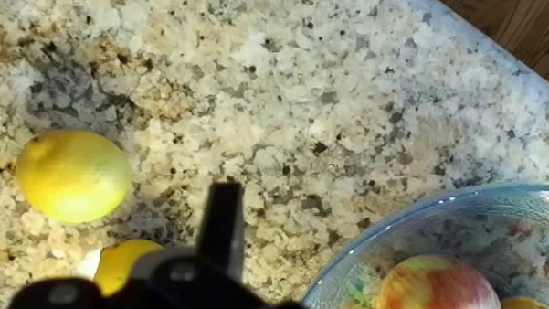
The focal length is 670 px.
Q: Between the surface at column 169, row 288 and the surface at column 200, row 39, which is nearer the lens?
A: The surface at column 169, row 288
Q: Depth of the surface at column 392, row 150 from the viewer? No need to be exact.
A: 474 mm
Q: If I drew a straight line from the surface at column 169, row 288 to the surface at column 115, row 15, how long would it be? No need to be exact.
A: 362 mm
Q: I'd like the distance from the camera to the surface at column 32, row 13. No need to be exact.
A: 444 mm
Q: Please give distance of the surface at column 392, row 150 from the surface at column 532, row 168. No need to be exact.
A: 104 mm
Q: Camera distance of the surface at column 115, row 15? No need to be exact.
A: 444 mm
